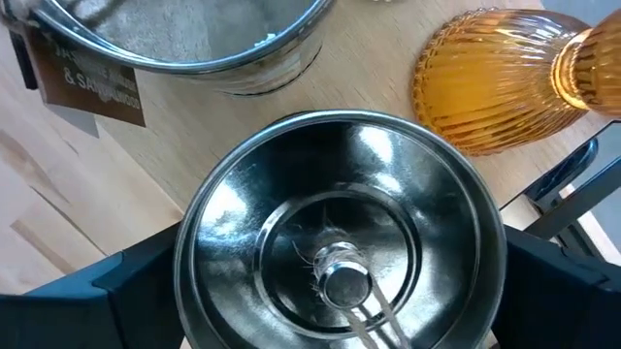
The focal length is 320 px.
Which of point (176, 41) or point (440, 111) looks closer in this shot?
point (176, 41)

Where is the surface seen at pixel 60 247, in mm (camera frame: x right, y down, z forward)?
(-244, 72, 307)

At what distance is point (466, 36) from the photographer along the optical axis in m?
0.13

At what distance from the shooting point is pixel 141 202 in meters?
0.30

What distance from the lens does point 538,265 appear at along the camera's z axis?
71 millimetres

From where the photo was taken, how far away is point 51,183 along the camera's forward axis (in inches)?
11.64

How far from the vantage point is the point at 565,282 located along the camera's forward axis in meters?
0.06

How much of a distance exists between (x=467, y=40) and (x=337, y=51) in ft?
0.18

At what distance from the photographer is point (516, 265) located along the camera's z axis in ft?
0.25

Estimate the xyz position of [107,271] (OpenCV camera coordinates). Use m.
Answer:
(-0.042, 0.020, 0.065)

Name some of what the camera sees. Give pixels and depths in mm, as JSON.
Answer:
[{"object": "amber holder", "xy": [500, 72], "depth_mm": 114}, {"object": "brown tag", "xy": [87, 82], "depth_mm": 79}]

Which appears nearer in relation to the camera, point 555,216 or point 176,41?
point 176,41

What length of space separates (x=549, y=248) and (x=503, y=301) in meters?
0.02

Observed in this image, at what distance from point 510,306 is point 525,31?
95mm

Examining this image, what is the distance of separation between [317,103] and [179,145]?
71 mm

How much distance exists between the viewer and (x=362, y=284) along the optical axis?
6.3cm

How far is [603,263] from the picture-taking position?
0.220ft
